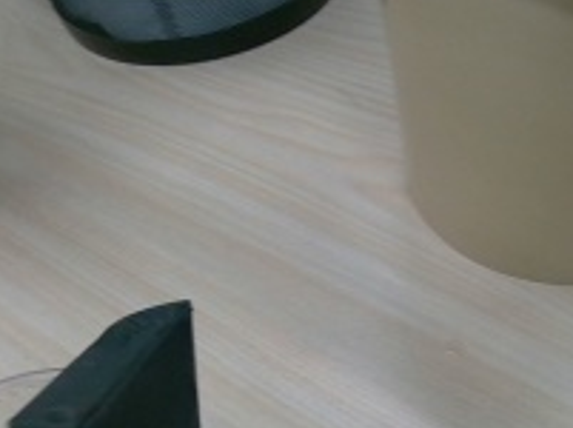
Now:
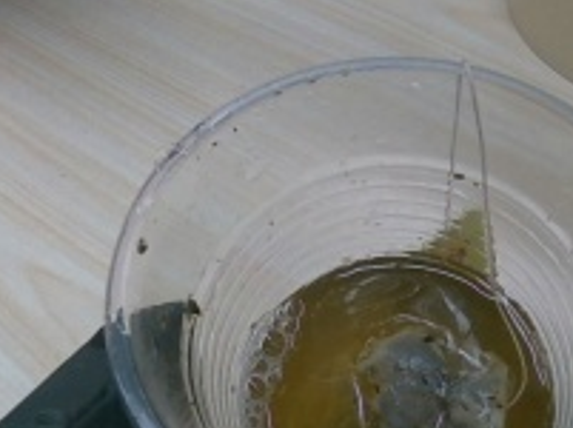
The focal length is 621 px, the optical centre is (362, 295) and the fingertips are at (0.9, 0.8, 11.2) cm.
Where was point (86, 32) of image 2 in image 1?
[52, 221]
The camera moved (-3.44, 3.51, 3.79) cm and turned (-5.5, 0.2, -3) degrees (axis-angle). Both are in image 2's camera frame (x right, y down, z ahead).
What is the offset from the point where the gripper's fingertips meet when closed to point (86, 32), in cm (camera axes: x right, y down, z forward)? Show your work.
Same point in image 1: (52, 221)
Lens distortion: small
Corrected for the turn = (52, 221) rotated by (5.5, -0.2, 3) degrees = (50, 143)
Shift in y = 143 − 32 = 111 px
Pixels from centre = 143 − 295 = -152 px
Depth = (focal length × move down − pixels from centre × move ahead) / shift = (621 × 3.51 − (-152) × 3.79) / 111 = (2179.71 − (-576.08)) / 111 = 2755.79 / 111 = 24.8 cm
Right of the camera = (x − centre x) × depth / focal length = (86 − 362) × 24.8 / 621 = -11.0 cm
Down from the camera = (y − centre y) × depth / focal length = (32 − 295) × 24.8 / 621 = -10.5 cm
From the fingertips = (right, down, depth) − fingertips = (-11.0, -10.5, 24.8) − (0.9, 0.8, 11.2) = (-11.9, -11.3, 13.6) cm
Would closing now pinch that exact spot? no
